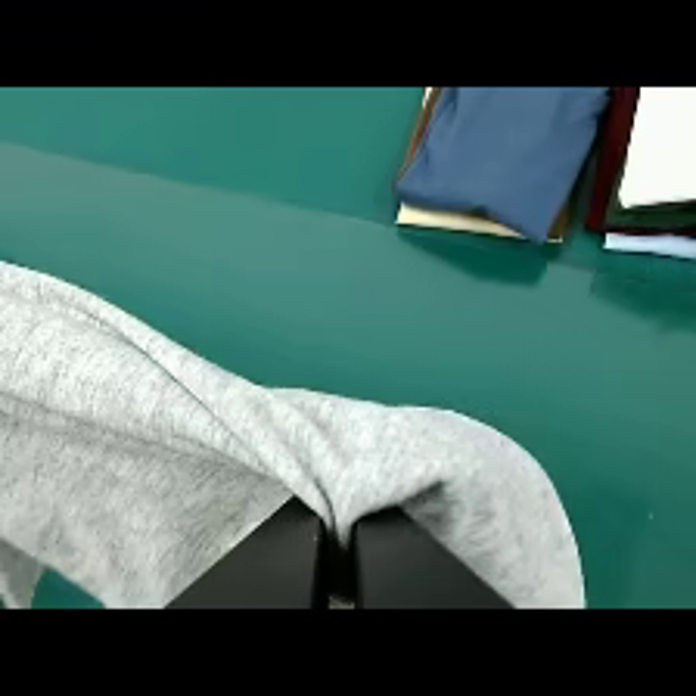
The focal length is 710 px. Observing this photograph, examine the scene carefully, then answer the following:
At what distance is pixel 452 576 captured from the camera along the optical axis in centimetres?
12.0

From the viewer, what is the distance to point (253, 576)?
11.6cm

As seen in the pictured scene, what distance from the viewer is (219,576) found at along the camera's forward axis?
4.62 inches

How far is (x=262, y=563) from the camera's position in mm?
121

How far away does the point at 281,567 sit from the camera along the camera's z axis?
0.121m

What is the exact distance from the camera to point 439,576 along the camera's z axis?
12.0cm

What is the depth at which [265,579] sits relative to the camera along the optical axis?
11.5cm

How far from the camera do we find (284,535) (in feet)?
0.447

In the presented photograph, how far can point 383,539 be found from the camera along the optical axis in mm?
129
